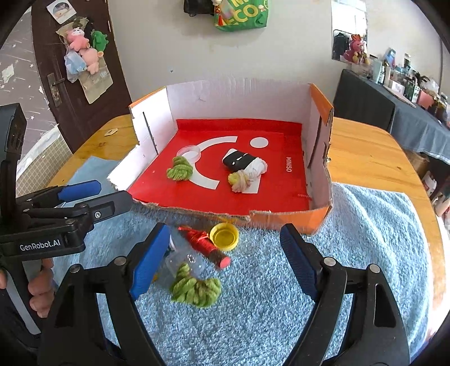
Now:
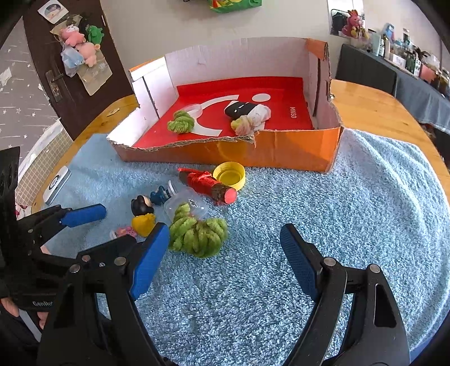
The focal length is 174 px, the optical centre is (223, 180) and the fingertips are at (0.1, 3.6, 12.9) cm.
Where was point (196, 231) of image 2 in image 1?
[197, 289]
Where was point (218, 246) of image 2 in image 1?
[214, 300]
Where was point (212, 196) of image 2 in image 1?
[209, 259]
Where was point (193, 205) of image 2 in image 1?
[191, 261]
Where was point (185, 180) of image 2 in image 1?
[184, 235]
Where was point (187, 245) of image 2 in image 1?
[189, 299]
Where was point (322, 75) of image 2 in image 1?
[321, 136]
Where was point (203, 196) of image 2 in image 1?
[200, 254]
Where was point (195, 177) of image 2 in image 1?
[193, 237]
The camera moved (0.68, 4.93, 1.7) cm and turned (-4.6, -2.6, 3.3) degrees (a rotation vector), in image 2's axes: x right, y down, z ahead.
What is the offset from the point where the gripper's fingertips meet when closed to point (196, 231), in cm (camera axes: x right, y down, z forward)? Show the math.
Match in image 1: (197, 289)
Lens distortion: too large to triangulate
Estimated depth ≈ 11.8 cm
Right of the camera ≈ -1.9 cm
Down from the camera ≈ 3.6 cm
From the fingertips = (right, down, depth) - fingertips = (-1.9, 3.6, 11.8) - (0.1, 3.6, 12.9) = (-2.0, 0.0, -1.1) cm
Between the fingers? maybe
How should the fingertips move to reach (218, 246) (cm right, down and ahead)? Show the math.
Match in image 1: (214, 300)
Lens distortion: too large to triangulate
Estimated depth ≈ 11.5 cm
Right of the camera ≈ -0.4 cm
Down from the camera ≈ 4.6 cm
From the fingertips = (right, down, depth) - fingertips = (-0.4, 4.6, 11.5) - (0.1, 3.6, 12.9) = (-0.5, 1.0, -1.4) cm
Between the fingers? yes
